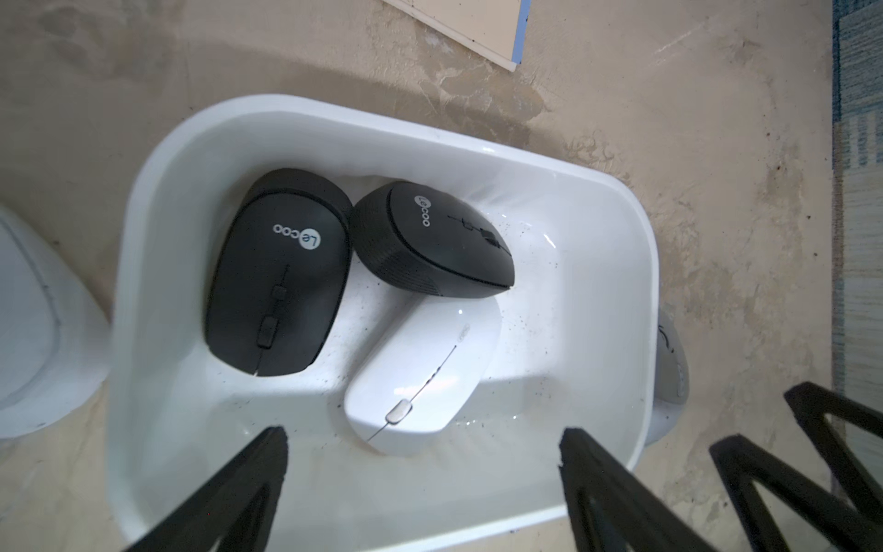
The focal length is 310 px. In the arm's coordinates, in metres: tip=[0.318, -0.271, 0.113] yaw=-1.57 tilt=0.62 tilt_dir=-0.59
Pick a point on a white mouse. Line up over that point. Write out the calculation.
White mouse: at (412, 386)
Where the gripper would land: (377, 376)
Offset right in the image ≈ 0.016 m
Offset up in the image ≈ -0.004 m
Image right, in the arm's axes = (cos(yaw), sin(yaw)) = (cos(-1.57), sin(-1.57)) = (0.001, -1.000)
Image up, in the arm's axes = (-sin(yaw), cos(yaw)) = (1.000, 0.001)
Move = offset right · image right + offset up · image up = 0.016 · (0.001, -1.000) + (-0.004) · (1.000, 0.001) = (-0.004, -0.016) m
Goal = tip + move = (0.318, -0.271) + (-0.004, -0.016) = (0.314, -0.287) m
Distance to move = √((-0.004)² + (-0.016)²) = 0.016 m
Lined up before the move (within 0.02 m)? 0.016 < 0.02, so yes
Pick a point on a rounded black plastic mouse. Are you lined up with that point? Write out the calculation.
Rounded black plastic mouse: at (424, 240)
Where the gripper would land: (377, 376)
Offset right in the image ≈ 0.017 m
Offset up in the image ≈ 0.065 m
Image right, in the arm's axes = (cos(yaw), sin(yaw)) = (cos(-1.57), sin(-1.57)) = (0.001, -1.000)
Image up, in the arm's axes = (-sin(yaw), cos(yaw)) = (1.000, 0.001)
Move = offset right · image right + offset up · image up = 0.017 · (0.001, -1.000) + 0.065 · (1.000, 0.001) = (0.065, -0.017) m
Goal = tip + move = (0.318, -0.271) + (0.065, -0.017) = (0.383, -0.288) m
Distance to move = √(0.065² + (-0.017)²) = 0.067 m
Lined up (within 0.02 m)? 0.067 ≥ 0.02, so no
